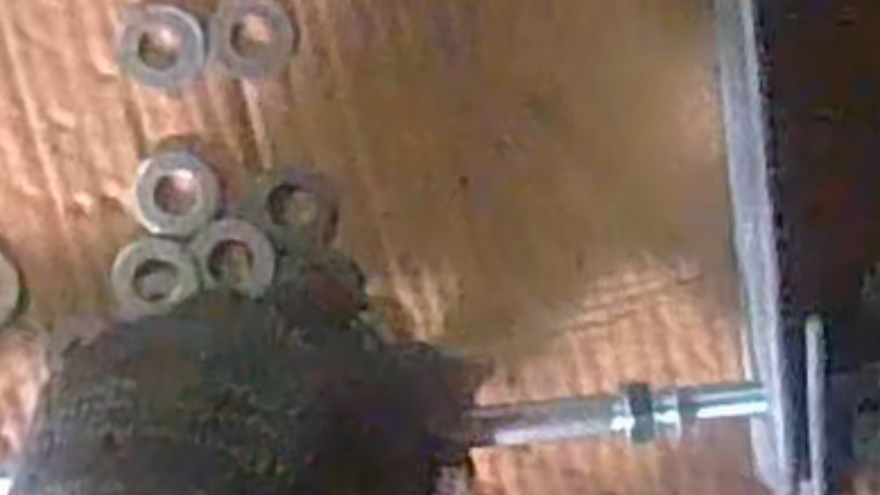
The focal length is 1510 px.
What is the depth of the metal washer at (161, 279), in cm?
44.8
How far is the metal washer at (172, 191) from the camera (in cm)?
45.3
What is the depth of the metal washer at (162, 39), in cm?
44.9
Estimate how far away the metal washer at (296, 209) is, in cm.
45.5
